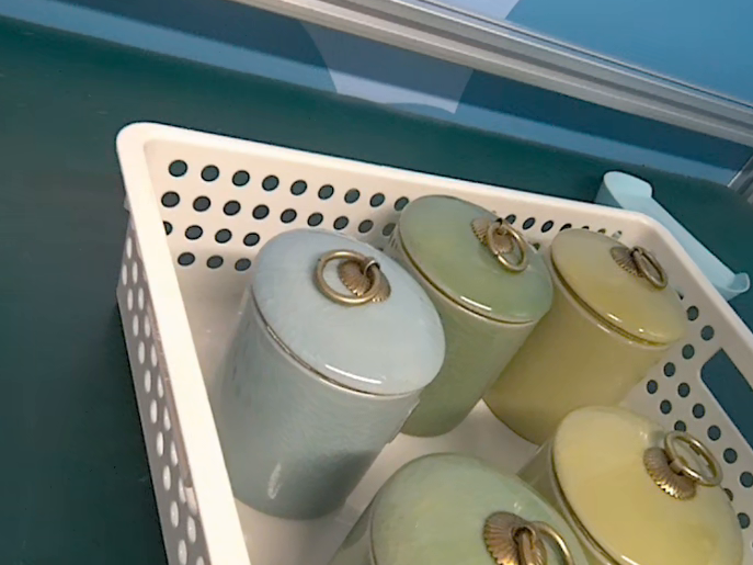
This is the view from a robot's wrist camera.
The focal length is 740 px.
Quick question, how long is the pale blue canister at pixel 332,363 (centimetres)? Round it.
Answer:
10 cm.
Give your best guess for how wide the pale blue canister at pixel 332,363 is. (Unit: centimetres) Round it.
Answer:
7 cm.
